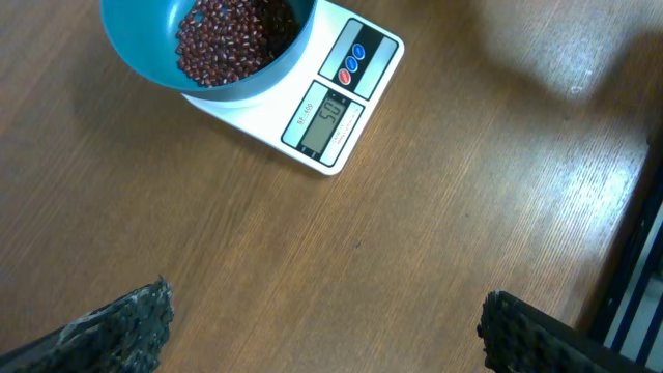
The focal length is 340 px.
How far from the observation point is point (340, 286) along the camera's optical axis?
30.9 centimetres

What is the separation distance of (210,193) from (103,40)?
21.4 centimetres

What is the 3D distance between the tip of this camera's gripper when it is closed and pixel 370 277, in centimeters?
22.2

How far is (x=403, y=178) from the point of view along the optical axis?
0.322m

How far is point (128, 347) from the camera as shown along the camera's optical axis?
77 millimetres

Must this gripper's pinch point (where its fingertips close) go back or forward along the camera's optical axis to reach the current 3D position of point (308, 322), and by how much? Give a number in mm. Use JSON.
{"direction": "forward", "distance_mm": 210}

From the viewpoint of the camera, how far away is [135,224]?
32.8 centimetres

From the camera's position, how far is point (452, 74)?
337 millimetres

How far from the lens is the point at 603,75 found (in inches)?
12.96

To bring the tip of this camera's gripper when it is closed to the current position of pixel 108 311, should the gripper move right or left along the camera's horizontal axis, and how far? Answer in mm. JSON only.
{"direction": "left", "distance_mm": 49}

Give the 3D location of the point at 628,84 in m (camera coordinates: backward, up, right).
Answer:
(-0.326, 0.101, 0.290)

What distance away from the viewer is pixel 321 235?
0.317 meters

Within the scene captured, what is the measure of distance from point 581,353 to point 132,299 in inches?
3.79

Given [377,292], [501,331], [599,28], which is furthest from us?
[599,28]

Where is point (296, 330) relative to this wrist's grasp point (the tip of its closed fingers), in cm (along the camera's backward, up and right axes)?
(-20.9, -9.6, -3.1)

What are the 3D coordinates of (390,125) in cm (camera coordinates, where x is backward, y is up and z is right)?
(-33.1, 6.0, 5.7)

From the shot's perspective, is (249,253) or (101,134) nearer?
(249,253)

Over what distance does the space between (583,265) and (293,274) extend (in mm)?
264

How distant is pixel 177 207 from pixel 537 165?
0.349 m

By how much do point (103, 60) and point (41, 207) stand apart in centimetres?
16.5

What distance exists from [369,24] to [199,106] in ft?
0.601

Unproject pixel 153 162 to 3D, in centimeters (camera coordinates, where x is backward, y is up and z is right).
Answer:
(-33.7, 2.5, -18.0)

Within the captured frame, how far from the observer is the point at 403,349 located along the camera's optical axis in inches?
11.72

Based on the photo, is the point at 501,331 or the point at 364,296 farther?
the point at 364,296

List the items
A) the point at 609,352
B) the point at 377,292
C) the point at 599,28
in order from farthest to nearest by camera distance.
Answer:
the point at 599,28 → the point at 377,292 → the point at 609,352

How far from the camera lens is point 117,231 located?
1.075 ft

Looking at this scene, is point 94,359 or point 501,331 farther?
point 501,331
